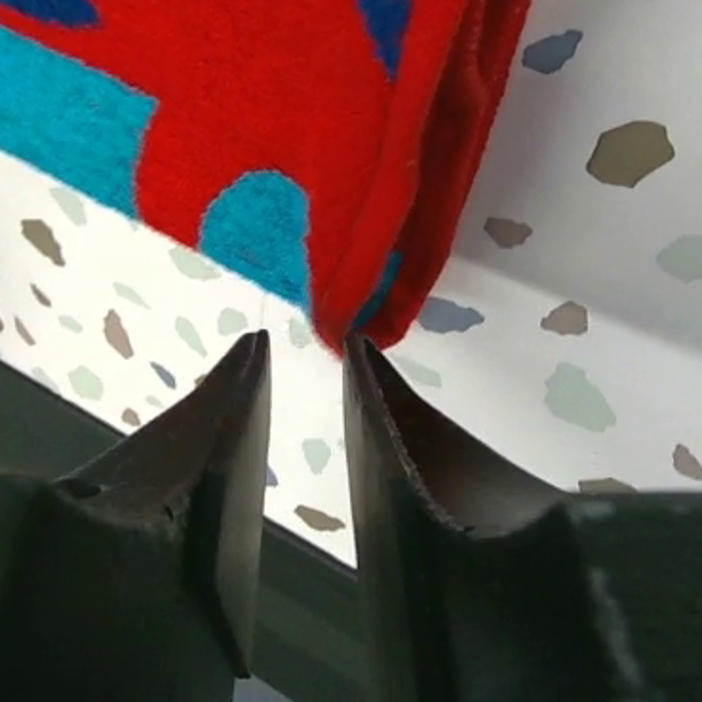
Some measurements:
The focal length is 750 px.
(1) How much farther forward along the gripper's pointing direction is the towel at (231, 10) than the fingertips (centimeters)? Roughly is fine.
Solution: 5 cm
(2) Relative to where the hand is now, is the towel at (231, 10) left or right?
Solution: Left
